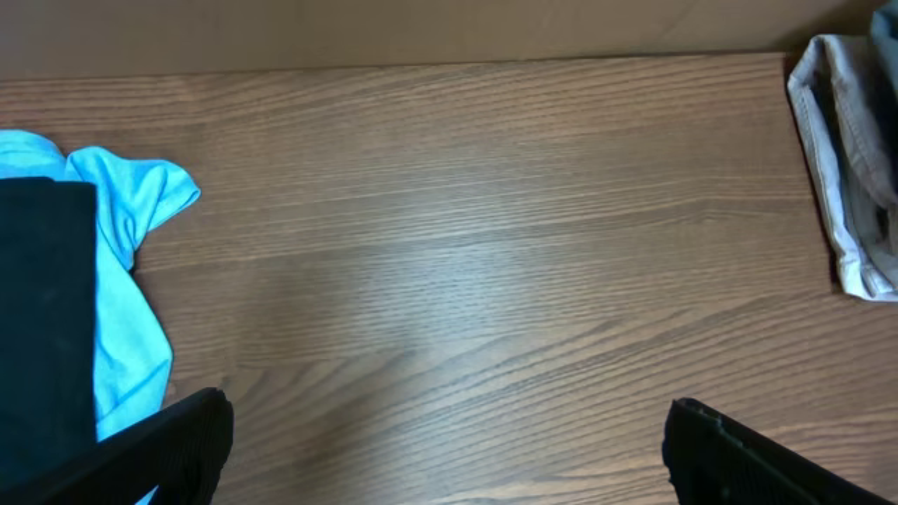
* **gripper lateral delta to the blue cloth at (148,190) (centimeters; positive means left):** 24
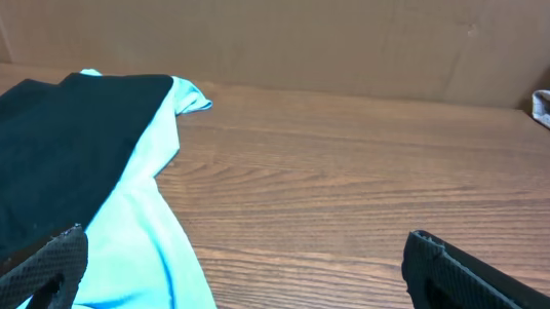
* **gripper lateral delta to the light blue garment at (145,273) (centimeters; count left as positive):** 8
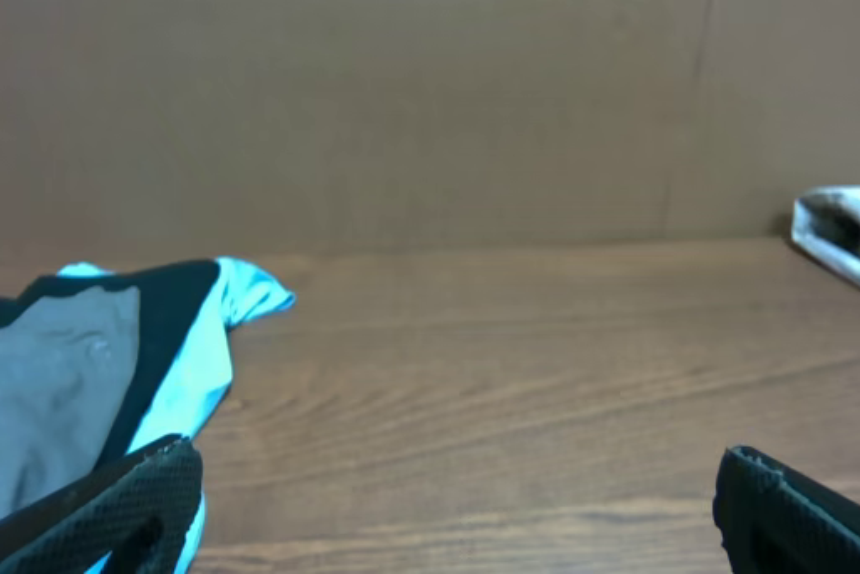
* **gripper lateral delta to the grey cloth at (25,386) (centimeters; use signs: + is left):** 27
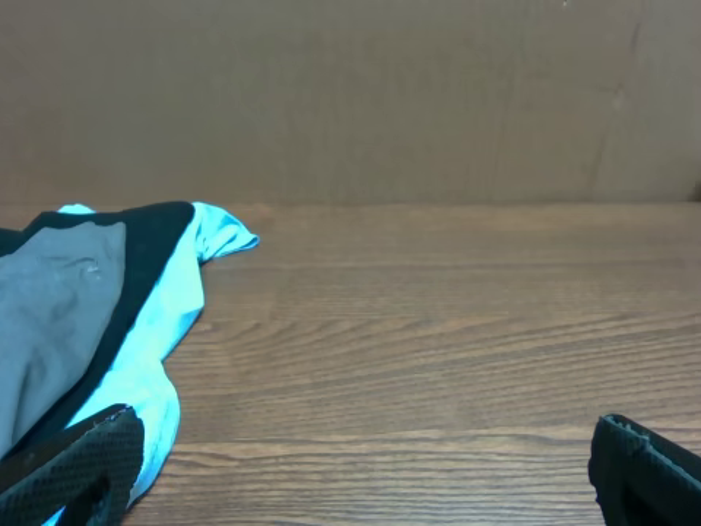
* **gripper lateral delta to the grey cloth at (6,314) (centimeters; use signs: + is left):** 24
